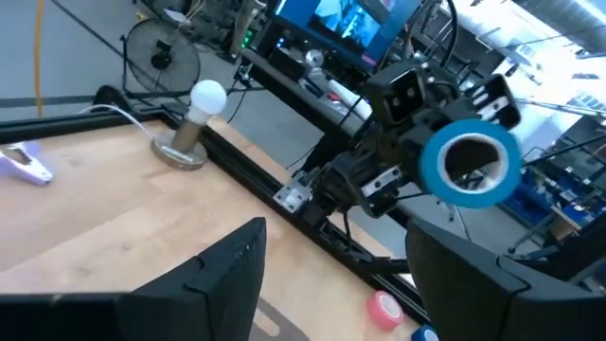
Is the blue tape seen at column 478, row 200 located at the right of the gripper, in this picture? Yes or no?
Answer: Yes
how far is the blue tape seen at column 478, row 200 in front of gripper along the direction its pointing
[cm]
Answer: 8.6 cm
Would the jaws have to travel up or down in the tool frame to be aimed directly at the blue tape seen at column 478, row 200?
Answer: Down
